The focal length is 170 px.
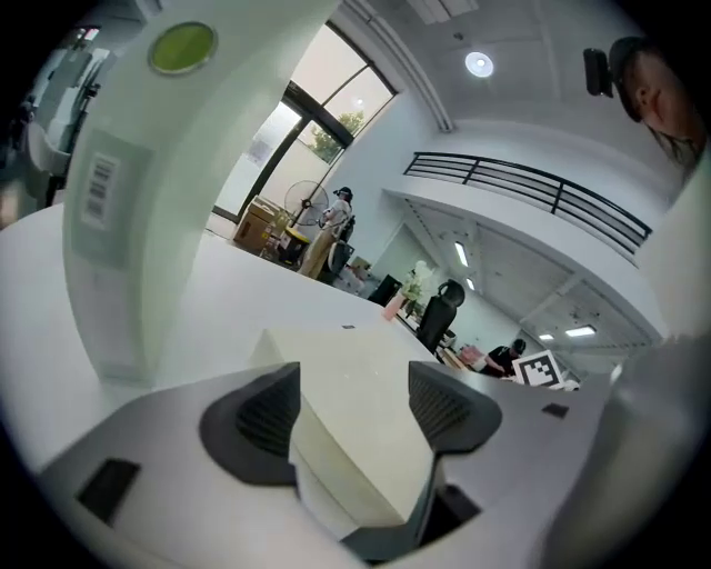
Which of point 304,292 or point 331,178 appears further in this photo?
point 331,178

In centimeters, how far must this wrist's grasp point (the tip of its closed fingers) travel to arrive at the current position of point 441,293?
124.8

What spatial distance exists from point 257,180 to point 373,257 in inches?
124.37

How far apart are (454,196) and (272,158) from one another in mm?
3139

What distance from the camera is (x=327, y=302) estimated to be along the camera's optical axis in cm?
50.6

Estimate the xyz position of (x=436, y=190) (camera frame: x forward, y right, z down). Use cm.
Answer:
(255.7, 140.4, -159.2)

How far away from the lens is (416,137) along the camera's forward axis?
3.056 meters

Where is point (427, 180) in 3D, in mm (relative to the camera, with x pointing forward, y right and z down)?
(2742, 1347, -1906)

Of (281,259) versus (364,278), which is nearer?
(281,259)

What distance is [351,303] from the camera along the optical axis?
0.632 metres

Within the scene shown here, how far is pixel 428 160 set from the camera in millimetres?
3039

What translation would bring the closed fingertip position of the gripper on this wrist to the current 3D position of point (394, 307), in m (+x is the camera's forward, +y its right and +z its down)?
(0.599, 0.161, 0.061)

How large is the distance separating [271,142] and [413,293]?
10.926 feet

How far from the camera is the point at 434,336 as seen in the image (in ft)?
3.368

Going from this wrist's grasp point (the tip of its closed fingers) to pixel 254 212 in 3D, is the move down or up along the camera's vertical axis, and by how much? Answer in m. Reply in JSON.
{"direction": "up", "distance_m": 1.030}

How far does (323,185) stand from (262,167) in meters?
1.149

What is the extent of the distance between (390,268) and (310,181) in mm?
3211

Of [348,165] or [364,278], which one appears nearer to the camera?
[348,165]

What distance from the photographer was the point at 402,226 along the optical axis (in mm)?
4307

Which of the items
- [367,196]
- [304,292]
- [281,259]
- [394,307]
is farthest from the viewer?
[367,196]

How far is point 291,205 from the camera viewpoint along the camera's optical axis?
2.846 meters

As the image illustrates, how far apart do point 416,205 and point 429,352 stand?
12.803ft

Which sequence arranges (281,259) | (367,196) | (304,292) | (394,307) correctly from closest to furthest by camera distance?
(304,292) → (394,307) → (281,259) → (367,196)

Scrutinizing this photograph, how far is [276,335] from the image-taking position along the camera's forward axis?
0.185m

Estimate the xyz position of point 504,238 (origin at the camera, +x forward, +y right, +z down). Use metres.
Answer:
(2.245, 2.542, -0.731)

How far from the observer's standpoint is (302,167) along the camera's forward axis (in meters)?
2.697

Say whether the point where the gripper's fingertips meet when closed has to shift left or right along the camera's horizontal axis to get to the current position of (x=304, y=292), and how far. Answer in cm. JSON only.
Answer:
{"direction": "left", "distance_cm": 15.7}
